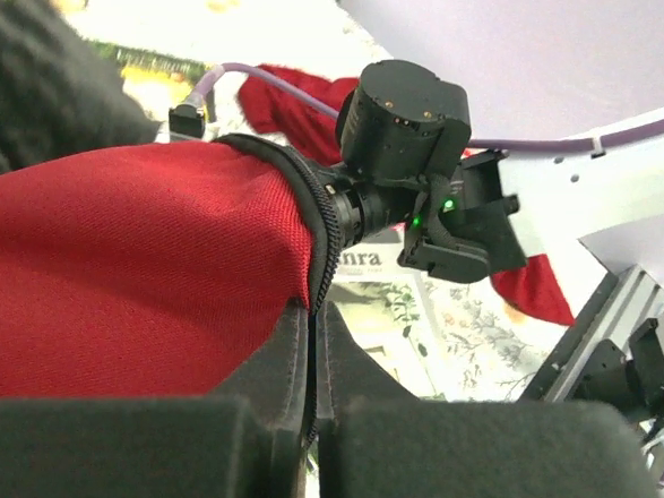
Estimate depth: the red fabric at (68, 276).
17.8 cm.
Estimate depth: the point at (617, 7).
66.9 cm.
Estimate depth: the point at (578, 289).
69.3 cm.
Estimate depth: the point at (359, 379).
8.5 cm.
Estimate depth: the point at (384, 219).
32.3 cm.
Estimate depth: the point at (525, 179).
31.1 cm.
